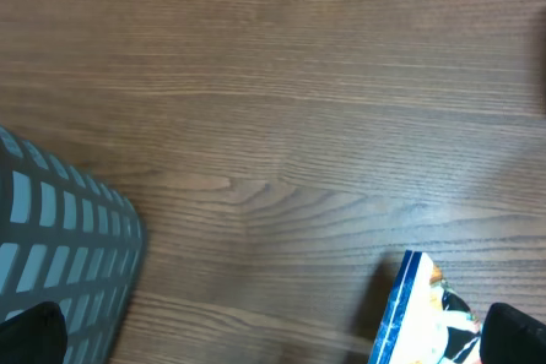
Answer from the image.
hand lateral shift for the grey plastic basket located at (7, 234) (inches) = left by 4.7
the grey plastic basket along-axis offset from the gripper tips (inches) = 3.3
